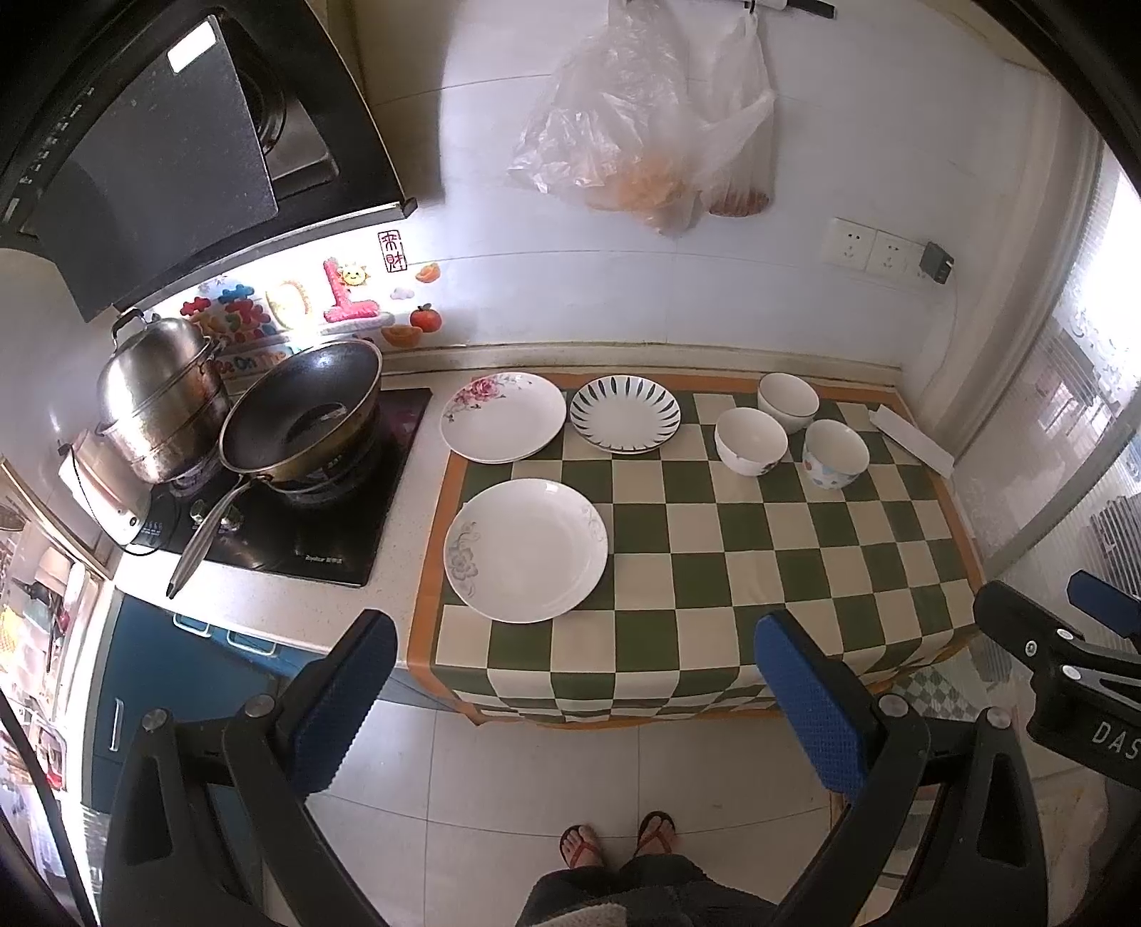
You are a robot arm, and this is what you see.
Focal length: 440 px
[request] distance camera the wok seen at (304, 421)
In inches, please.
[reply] 26.6 inches
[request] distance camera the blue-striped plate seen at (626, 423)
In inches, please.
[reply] 28.4 inches
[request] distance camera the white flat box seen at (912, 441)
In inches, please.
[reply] 26.0 inches
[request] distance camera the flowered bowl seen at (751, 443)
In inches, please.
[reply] 26.0 inches
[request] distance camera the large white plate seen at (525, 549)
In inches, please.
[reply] 22.9 inches
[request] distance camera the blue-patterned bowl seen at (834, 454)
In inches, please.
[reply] 25.1 inches
